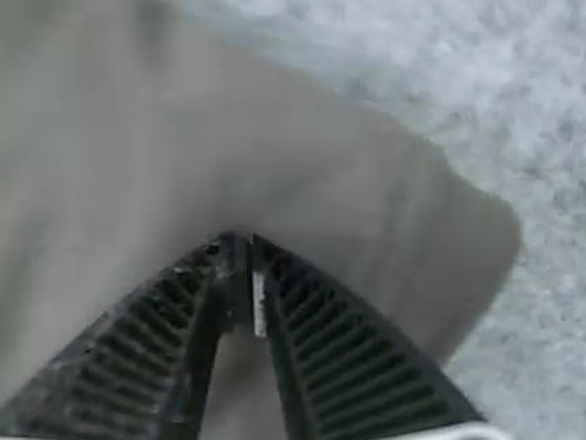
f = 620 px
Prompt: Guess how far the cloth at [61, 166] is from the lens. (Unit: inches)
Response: 5.4 inches from the camera.

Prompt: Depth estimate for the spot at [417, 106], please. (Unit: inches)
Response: 5.3 inches from the camera.

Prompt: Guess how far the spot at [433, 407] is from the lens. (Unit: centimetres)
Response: It's 8.9 centimetres away.

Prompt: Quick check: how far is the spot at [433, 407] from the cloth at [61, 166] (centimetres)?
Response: 9.3 centimetres

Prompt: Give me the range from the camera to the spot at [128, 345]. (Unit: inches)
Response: 3.9 inches or so.

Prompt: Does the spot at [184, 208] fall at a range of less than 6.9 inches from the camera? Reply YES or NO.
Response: YES

